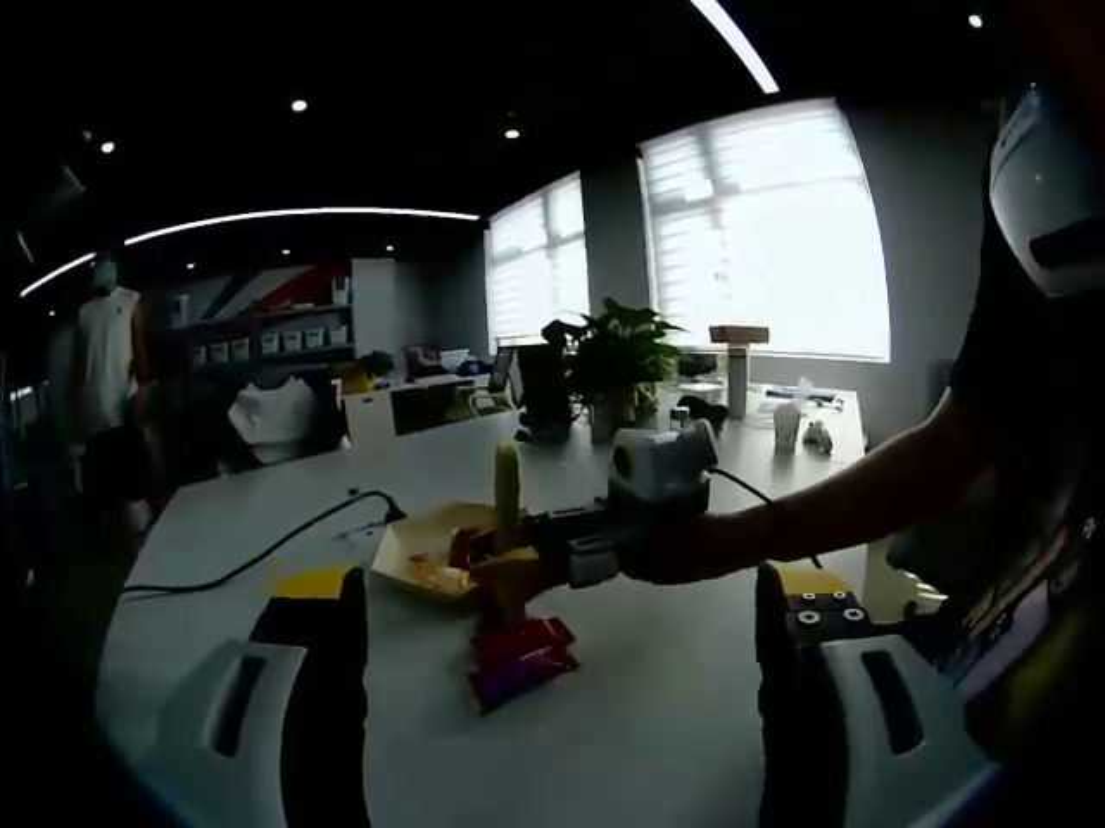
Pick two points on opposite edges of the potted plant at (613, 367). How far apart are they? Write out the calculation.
True size ≈ 27.9 cm
Endpoints: (570, 388), (666, 343)
Apparent size = √((666 - 570)² + (388 - 343)²) = 106 px
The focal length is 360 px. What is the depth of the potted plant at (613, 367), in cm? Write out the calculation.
Distance from the camera = focal length × true size / apparent size = 360 × 27.9 / 106 = 94.8 cm
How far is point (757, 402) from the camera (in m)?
1.240
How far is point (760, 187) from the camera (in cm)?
177.7
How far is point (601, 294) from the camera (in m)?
2.876
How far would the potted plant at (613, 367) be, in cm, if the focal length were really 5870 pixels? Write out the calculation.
Distance from the camera = focal length × true size / apparent size = 5870 × 27.9 / 106 = 1545.0 cm
